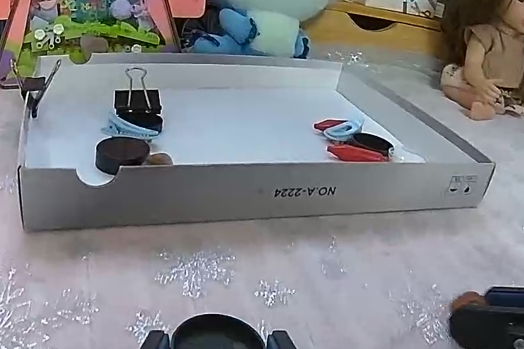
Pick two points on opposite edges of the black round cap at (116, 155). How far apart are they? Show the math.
Physical size ≈ 3.1 cm
Endpoints: (96, 155), (148, 155)
Size in the image = 148 − 96 = 52 px
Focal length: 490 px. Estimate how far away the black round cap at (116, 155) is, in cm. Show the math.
Depth = focal length × physical size ÷ size in the image = 490 × 3.1 ÷ 52 = 29.2 cm
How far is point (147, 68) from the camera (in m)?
0.423
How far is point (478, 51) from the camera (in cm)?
54.2
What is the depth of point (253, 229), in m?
0.258
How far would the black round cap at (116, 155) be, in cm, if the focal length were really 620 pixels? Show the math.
Depth = focal length × physical size ÷ size in the image = 620 × 3.1 ÷ 52 = 37.0 cm
